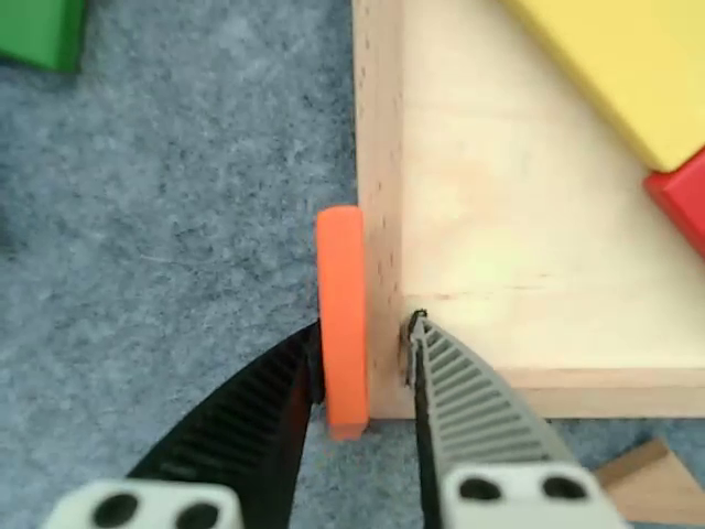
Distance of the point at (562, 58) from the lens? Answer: roughly 0.096m
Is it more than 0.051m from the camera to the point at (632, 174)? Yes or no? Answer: yes
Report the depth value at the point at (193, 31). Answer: roughly 0.105m
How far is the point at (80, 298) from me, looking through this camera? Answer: roughly 0.129m
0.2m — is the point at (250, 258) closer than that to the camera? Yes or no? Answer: yes
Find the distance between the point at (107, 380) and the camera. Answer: roughly 0.138m
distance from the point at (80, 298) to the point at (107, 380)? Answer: roughly 0.025m
